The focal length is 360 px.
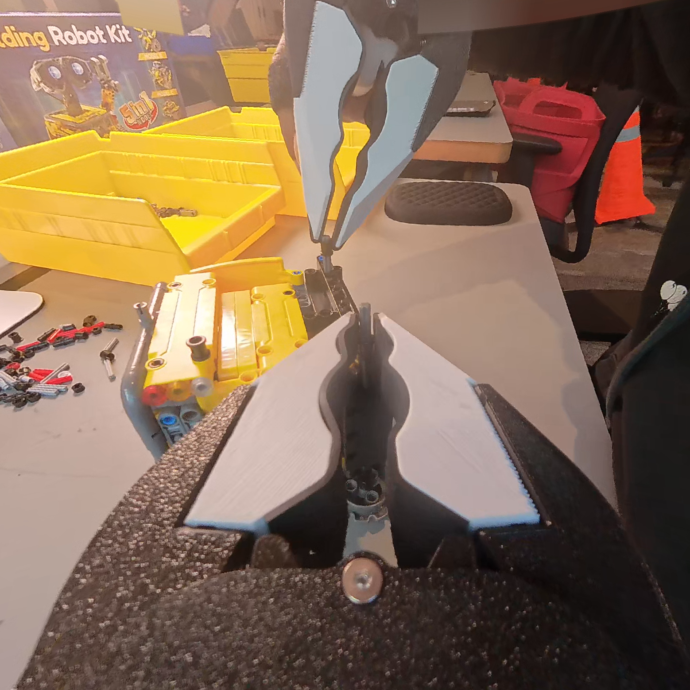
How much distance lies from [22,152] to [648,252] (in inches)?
95.37

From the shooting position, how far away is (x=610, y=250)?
1.82 metres

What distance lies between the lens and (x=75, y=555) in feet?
0.67

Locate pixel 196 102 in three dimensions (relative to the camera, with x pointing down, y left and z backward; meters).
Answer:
(-0.524, 0.314, -0.818)

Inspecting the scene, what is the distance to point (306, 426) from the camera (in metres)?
0.08

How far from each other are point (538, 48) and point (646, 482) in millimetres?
313

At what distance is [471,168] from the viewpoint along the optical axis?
2.159 feet

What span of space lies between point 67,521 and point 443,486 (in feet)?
0.80

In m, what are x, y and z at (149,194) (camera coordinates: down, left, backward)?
(-0.225, 0.290, -0.571)

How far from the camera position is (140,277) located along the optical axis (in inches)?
15.96

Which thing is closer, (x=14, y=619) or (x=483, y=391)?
(x=483, y=391)

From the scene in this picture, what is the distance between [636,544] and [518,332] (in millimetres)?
183

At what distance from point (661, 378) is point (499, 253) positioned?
0.28 metres

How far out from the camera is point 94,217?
36.0cm

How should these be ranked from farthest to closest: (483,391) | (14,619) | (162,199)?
(162,199), (14,619), (483,391)

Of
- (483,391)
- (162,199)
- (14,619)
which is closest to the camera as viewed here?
(483,391)

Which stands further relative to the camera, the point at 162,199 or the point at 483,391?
the point at 162,199

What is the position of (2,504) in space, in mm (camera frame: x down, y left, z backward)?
(96, 203, -230)

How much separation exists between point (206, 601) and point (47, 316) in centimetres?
43.3

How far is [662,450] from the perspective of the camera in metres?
0.17

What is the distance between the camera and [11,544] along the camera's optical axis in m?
0.21

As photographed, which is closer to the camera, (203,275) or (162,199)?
(203,275)

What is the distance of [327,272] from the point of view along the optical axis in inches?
8.03
